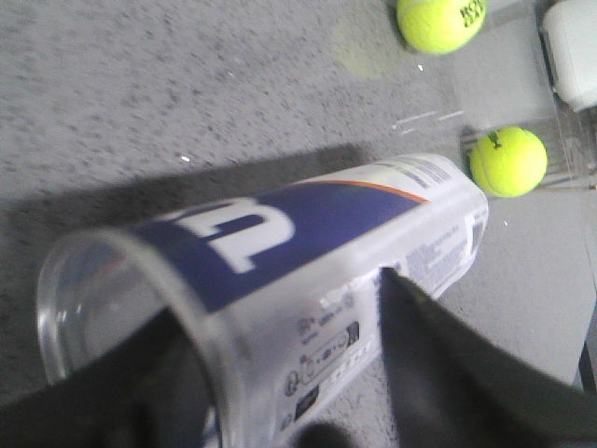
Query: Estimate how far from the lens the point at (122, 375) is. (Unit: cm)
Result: Looks like 7.2 centimeters.
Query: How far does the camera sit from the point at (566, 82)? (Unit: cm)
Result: The point at (566, 82) sits about 85.7 centimeters away.
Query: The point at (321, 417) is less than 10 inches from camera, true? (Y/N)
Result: Y
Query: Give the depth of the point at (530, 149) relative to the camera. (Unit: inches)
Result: The camera is 16.0 inches from the point at (530, 149).
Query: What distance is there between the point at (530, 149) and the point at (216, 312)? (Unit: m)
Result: Roughly 0.390 meters.
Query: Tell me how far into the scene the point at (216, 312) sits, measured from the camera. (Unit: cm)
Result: Depth: 8.9 centimeters.
